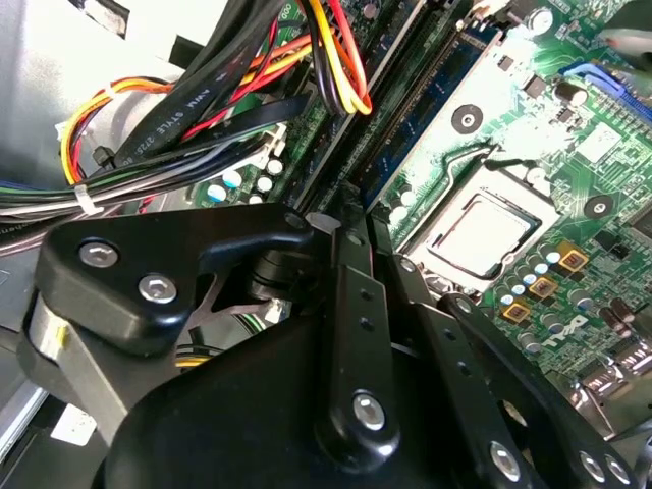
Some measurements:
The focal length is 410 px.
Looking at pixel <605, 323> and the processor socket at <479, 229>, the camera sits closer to the processor socket at <479, 229>.
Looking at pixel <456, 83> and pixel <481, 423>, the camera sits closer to pixel <481, 423>.
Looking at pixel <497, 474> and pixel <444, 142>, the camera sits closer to pixel <497, 474>.
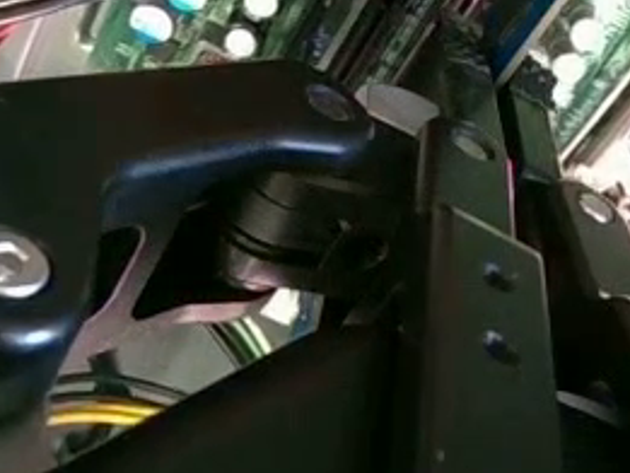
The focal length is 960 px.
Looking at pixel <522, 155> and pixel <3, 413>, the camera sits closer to pixel <3, 413>.
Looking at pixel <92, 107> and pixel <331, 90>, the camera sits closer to pixel <92, 107>.
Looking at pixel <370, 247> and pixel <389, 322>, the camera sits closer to pixel <389, 322>.
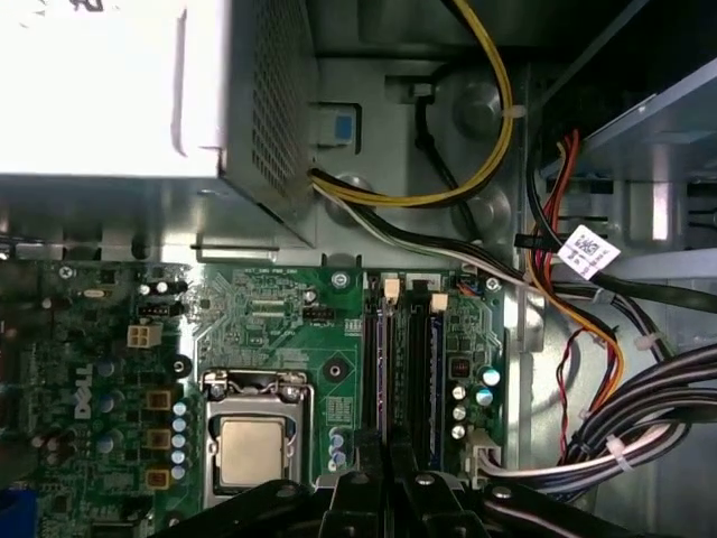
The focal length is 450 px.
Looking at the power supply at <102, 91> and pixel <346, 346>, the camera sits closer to the power supply at <102, 91>.
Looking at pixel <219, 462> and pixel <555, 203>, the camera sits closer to pixel <555, 203>.
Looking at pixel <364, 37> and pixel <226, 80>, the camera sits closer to pixel <226, 80>.
